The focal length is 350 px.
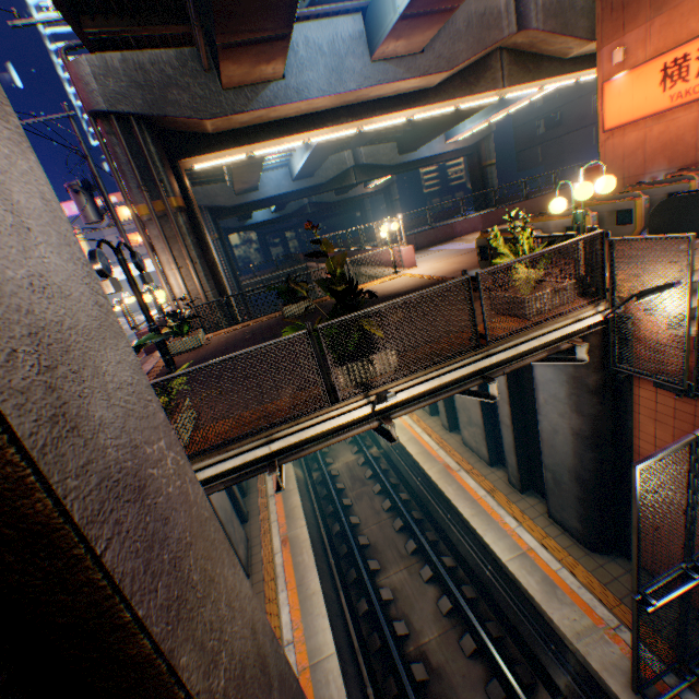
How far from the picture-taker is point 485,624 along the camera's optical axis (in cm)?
850

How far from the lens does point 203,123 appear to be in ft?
39.4

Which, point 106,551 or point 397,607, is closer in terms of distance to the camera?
point 106,551

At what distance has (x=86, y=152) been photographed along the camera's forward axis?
1468 centimetres

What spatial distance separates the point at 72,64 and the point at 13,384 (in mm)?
14419

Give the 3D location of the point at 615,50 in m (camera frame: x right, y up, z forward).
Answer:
(8.96, 10.06, 11.77)

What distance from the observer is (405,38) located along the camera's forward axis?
11.8 meters

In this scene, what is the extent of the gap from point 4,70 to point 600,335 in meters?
86.9

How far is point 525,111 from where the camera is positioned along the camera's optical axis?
44062 millimetres

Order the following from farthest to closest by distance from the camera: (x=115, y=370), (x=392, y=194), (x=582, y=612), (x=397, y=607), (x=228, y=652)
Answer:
(x=392, y=194) → (x=397, y=607) → (x=582, y=612) → (x=228, y=652) → (x=115, y=370)

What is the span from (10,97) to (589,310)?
8550 centimetres

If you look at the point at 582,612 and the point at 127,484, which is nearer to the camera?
the point at 127,484

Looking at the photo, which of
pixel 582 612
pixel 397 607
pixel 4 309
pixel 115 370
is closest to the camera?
pixel 4 309

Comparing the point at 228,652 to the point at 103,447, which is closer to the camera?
the point at 103,447

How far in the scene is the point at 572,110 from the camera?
38.6 metres

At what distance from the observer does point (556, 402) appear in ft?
25.3

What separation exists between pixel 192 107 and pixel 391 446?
14763 millimetres

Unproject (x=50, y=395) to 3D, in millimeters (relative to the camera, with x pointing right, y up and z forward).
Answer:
(-1396, -217, 1633)

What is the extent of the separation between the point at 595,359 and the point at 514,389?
2.89 metres

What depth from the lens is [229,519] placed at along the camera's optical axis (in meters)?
10.3

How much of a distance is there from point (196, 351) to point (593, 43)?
20.6m

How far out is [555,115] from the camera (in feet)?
134

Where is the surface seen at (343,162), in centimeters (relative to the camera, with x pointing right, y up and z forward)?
(-58, 1819, 3394)
